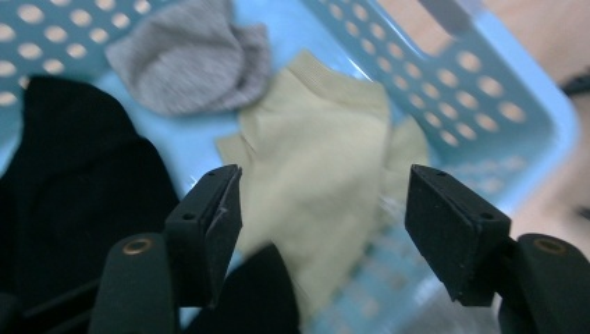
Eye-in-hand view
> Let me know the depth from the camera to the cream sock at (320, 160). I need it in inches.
About 7.2 in
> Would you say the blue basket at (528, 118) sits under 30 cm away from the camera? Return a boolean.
True
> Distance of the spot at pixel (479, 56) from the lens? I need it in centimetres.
About 13.4 cm
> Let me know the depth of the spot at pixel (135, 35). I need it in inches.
About 6.7 in
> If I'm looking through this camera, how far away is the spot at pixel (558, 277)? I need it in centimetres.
About 5.6 cm
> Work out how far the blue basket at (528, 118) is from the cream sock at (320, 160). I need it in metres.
About 0.102 m
